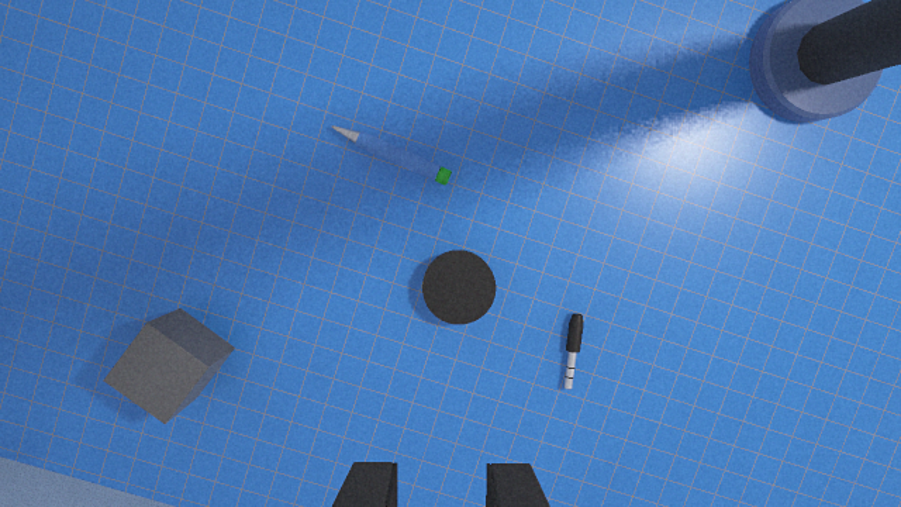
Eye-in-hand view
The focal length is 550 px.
The straight-line distance between the gripper tips and the marker at column 396, row 155 is 0.30 m.
The end effector reaches the spot at pixel column 65, row 217 with its fingertips after moving 0.28 m left, 0.05 m up and 0.29 m forward.
The lateral and vertical move bringing the gripper in line with the cap at column 458, row 288 is 0.01 m right and 0.00 m up.
